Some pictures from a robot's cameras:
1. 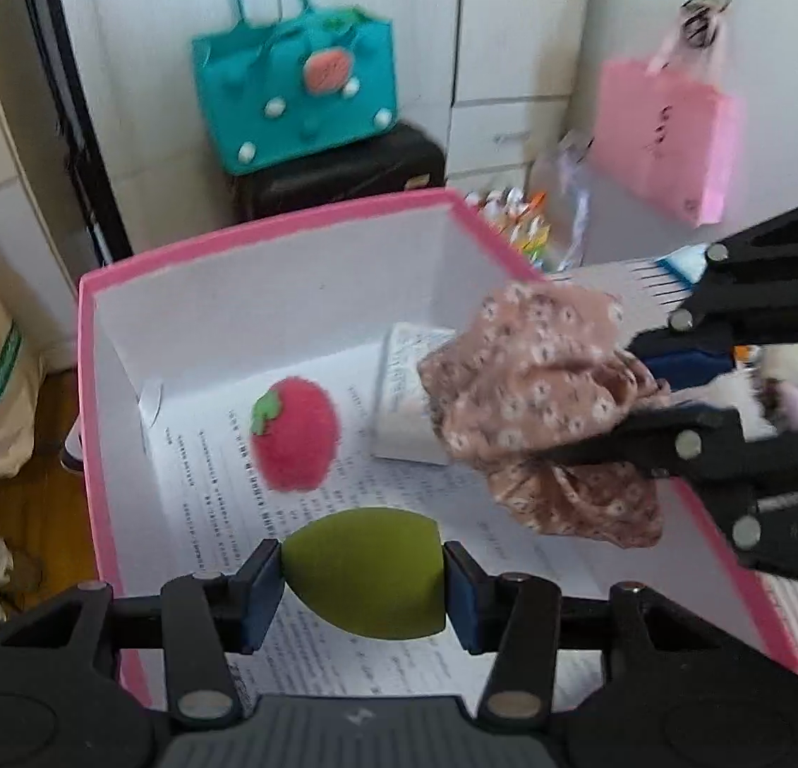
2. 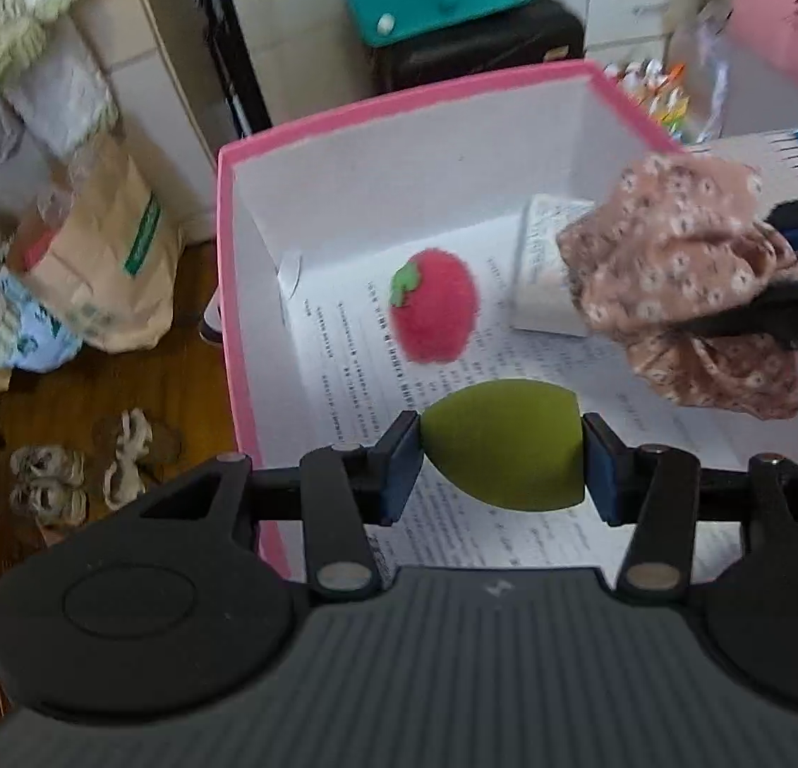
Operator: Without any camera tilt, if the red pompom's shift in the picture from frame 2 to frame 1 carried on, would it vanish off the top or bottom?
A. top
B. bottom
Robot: B
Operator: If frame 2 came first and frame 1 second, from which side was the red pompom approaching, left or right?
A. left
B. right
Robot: B
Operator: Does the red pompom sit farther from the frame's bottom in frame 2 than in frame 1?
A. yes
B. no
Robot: A
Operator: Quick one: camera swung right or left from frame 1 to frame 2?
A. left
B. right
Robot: A
